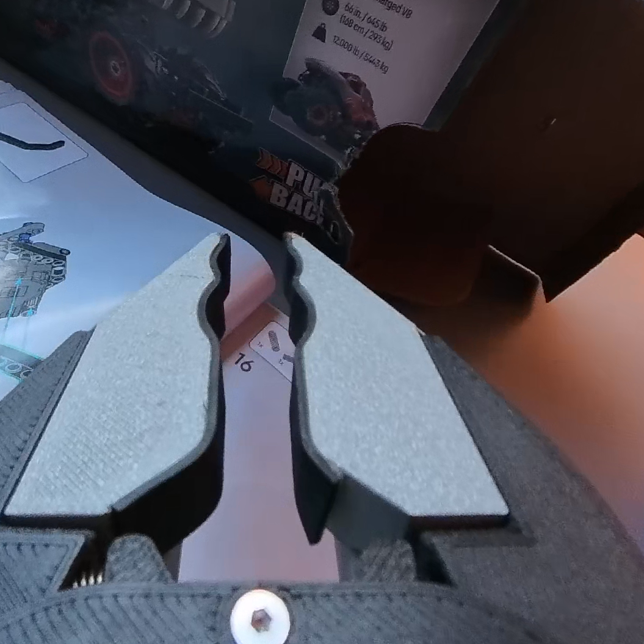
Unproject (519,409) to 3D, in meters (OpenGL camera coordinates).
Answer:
(0.086, -0.038, -0.240)

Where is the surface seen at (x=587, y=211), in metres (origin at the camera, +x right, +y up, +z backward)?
(0.123, 0.054, -0.249)

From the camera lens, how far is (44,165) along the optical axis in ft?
0.685

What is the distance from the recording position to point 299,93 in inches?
7.21

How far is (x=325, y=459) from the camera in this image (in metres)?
0.073

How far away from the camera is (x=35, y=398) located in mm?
76

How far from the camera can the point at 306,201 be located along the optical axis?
0.715 ft

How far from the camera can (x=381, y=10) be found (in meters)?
0.152

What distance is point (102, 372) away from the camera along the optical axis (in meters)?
0.082

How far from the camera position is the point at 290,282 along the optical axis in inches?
4.90

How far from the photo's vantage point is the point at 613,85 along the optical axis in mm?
190

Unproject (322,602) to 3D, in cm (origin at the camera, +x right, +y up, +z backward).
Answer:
(-0.1, -2.9, -5.4)
